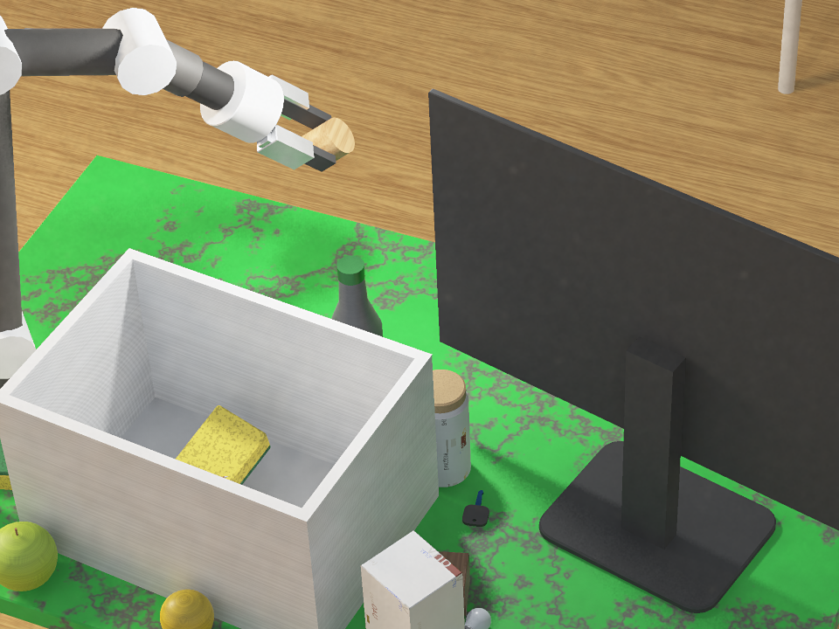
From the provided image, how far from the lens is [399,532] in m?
2.577

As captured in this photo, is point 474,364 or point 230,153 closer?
point 474,364

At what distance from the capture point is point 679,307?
2359 mm

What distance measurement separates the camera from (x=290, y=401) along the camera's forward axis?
2.651m

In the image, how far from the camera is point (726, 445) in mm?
2443

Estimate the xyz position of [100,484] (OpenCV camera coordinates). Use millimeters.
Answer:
(-332, 177, 2479)

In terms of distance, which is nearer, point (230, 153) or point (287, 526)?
point (287, 526)

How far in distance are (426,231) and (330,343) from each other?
134.8 cm

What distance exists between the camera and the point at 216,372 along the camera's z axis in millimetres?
2685

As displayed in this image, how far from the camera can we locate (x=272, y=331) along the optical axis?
2.586 meters

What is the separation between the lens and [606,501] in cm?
262.2

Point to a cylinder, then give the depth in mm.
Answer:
(332, 137), 2679 mm

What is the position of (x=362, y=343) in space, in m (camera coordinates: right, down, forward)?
(-0.061, 0.031, 2.523)

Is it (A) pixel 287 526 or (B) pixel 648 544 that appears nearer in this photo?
(A) pixel 287 526

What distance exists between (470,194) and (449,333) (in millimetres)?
220

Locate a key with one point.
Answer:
(475, 513)

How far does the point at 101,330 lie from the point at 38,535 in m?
0.236

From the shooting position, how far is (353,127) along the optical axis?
4085mm

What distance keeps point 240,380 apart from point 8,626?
82.8 centimetres
